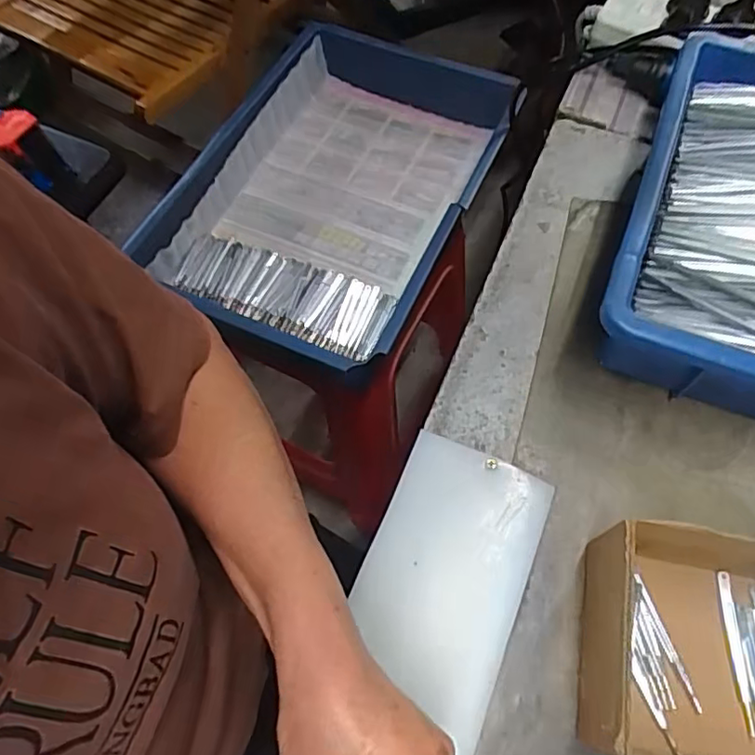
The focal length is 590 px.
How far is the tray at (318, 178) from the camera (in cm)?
65.2
